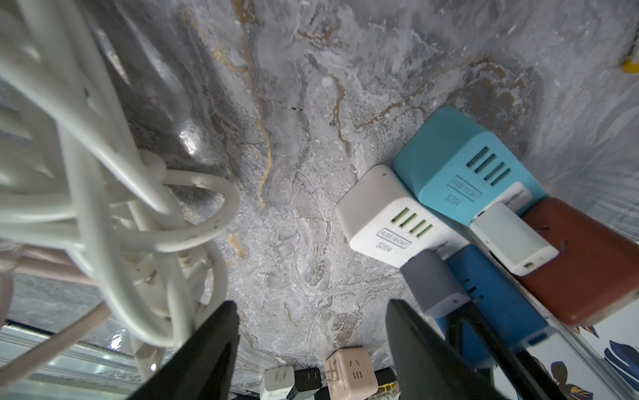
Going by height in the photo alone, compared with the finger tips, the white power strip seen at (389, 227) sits higher.
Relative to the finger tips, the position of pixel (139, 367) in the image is lower.
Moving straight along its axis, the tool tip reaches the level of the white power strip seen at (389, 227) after 54 mm.
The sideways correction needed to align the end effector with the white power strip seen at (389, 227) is 47 mm to the right.
